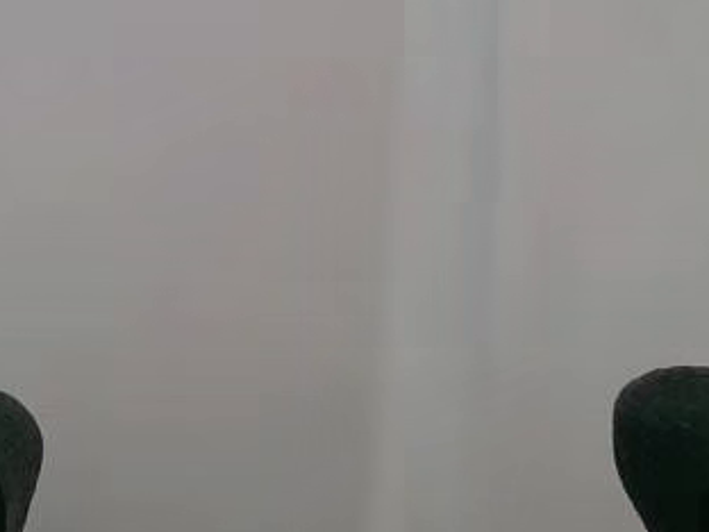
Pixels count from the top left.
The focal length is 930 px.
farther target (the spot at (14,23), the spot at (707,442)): The spot at (14,23)
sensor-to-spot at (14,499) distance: 3.5 inches
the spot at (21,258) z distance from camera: 31.1 inches
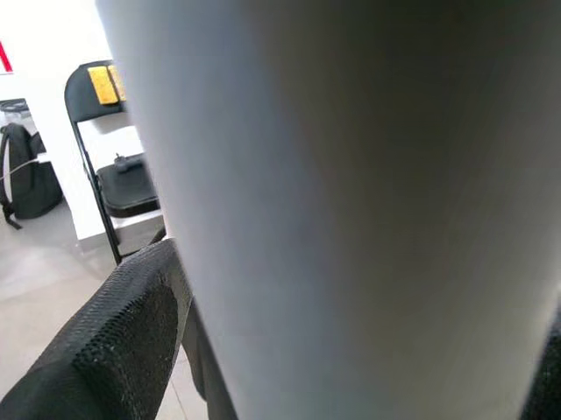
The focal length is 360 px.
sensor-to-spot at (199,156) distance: 2.9 inches
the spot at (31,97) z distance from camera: 36.2 inches
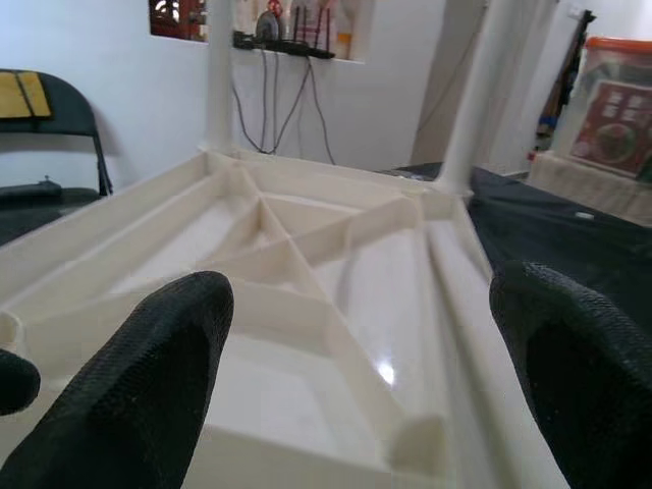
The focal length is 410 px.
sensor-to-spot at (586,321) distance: 2.7 inches
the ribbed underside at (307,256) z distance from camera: 12.6 inches
